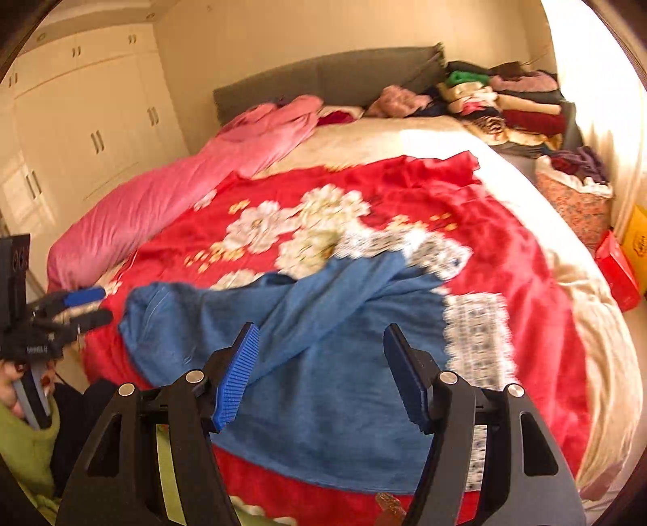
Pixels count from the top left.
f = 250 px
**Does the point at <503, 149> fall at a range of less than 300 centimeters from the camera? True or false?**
true

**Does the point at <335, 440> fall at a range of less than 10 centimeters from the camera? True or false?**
false

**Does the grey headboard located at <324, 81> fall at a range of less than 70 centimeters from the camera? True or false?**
false

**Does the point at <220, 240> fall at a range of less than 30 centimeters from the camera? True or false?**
false

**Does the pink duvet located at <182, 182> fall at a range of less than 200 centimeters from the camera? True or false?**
true

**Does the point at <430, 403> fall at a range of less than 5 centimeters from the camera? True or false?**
false

